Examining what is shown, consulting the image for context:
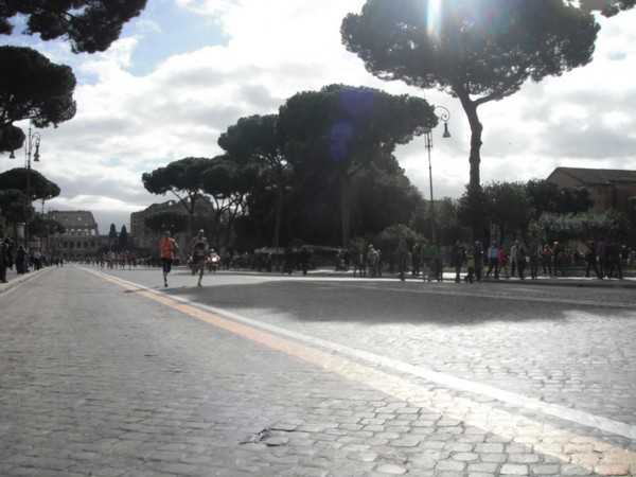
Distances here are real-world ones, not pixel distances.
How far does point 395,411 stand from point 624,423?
126 centimetres

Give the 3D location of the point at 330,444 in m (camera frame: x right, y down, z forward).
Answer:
(0.06, 1.05, 3.25)

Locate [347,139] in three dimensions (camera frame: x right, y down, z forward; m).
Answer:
(2.00, -6.81, 43.84)

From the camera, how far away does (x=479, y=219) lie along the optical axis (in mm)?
29094

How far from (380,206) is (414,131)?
10.8 metres

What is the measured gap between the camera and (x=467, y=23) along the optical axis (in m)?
29.4

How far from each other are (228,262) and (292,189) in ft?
39.4

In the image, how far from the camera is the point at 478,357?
568 centimetres

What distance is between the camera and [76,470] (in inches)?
116

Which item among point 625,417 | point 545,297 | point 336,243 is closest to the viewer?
point 625,417

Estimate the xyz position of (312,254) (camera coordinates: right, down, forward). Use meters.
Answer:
(-0.45, 1.28, 49.56)

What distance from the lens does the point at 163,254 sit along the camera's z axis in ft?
57.8

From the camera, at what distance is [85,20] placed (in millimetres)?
22281

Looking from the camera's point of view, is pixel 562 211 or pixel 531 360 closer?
pixel 531 360

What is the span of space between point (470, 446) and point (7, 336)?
6.50 m

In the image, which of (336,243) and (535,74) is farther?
(336,243)

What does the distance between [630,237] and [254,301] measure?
2165 inches

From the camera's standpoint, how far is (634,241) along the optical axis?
5950 cm

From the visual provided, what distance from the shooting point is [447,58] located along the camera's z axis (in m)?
29.7

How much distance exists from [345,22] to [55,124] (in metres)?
15.6

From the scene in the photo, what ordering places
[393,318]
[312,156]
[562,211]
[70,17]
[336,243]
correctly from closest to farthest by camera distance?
[393,318] → [70,17] → [312,156] → [336,243] → [562,211]

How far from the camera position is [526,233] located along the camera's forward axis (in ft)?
215

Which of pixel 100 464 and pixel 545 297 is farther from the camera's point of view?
pixel 545 297
